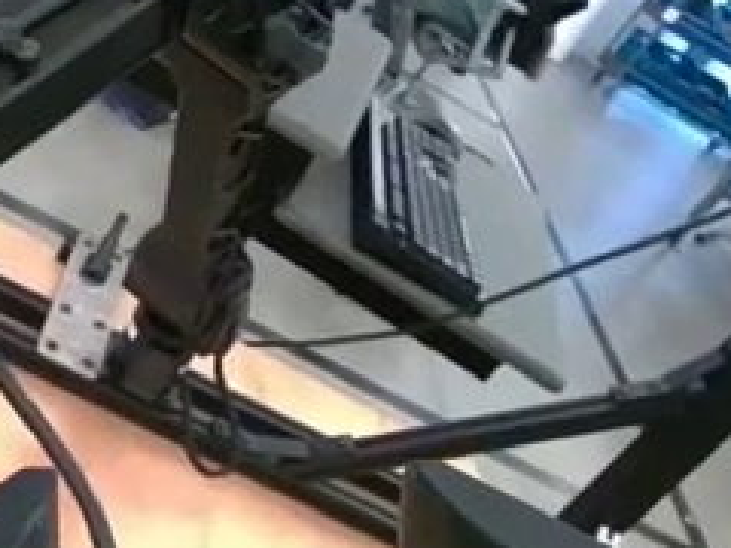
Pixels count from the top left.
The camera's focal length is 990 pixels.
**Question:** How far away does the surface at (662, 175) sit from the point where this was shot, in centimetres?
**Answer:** Approximately 545.8 cm.

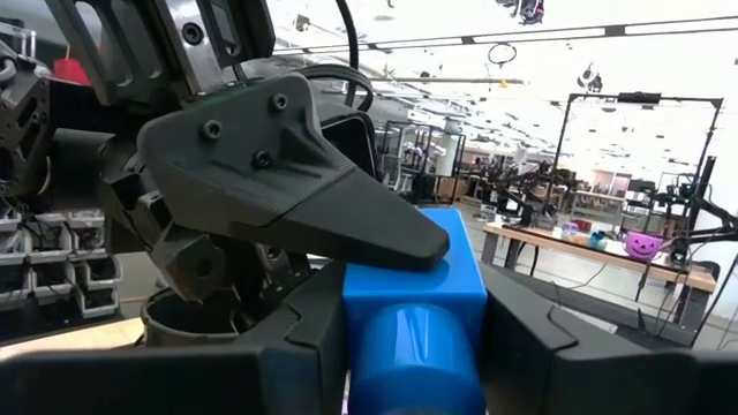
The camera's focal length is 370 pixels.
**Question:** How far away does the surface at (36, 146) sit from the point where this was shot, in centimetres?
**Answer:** Approximately 18.3 cm.

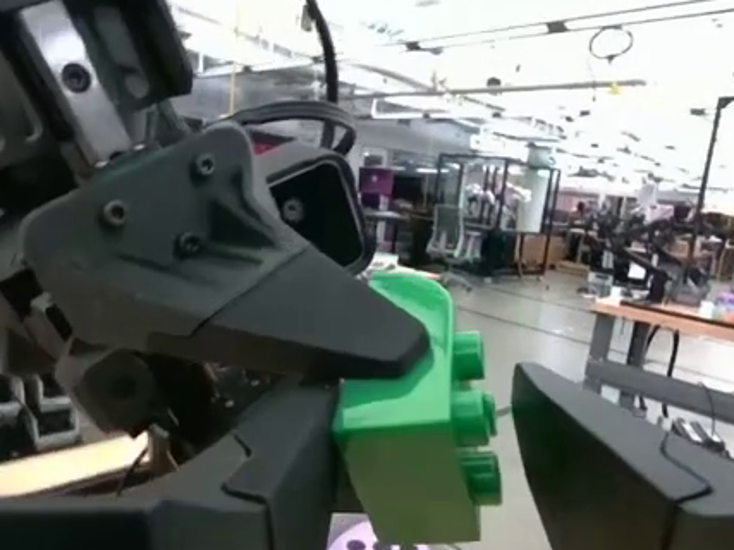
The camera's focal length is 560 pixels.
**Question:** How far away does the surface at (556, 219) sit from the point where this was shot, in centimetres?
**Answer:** Approximately 564.7 cm.

